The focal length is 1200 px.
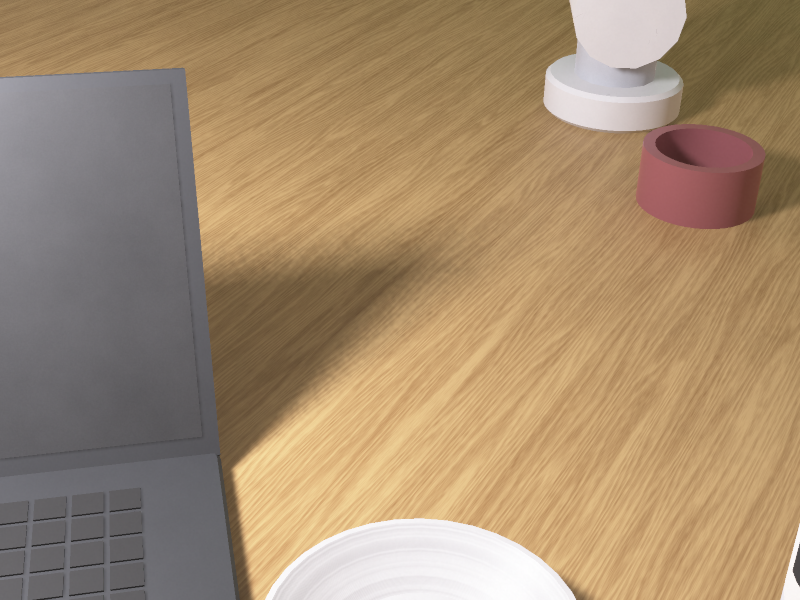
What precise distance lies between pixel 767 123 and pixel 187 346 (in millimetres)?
676

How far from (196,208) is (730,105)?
66.6 centimetres

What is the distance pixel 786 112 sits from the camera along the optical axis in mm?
1143

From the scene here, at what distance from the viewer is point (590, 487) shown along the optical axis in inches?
26.11

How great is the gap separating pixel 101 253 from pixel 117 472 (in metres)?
0.119

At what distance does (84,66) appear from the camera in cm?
120.5

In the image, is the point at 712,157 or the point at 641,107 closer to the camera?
the point at 712,157

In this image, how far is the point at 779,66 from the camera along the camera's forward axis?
49.29 inches

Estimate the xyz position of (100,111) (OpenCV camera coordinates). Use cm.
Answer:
(-16.5, -10.4, 65.9)

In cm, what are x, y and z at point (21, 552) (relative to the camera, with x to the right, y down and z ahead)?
(-18.7, 12.4, 59.1)

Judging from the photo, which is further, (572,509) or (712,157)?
(712,157)

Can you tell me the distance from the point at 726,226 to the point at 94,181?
505mm

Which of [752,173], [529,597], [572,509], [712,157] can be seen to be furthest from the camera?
[712,157]

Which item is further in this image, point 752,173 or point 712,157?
point 712,157

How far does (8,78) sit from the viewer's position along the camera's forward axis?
0.651m

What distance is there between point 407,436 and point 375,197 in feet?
1.030

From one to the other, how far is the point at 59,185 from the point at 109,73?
68 millimetres

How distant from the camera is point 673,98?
3.582 feet

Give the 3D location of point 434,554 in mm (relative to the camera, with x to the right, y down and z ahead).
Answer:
(17, 126, 595)

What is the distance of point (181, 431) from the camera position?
0.659m

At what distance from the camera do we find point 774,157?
1052mm

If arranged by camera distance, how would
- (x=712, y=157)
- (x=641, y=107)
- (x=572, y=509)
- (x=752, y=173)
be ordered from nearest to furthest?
(x=572, y=509) < (x=752, y=173) < (x=712, y=157) < (x=641, y=107)

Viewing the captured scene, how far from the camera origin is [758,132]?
3.607ft
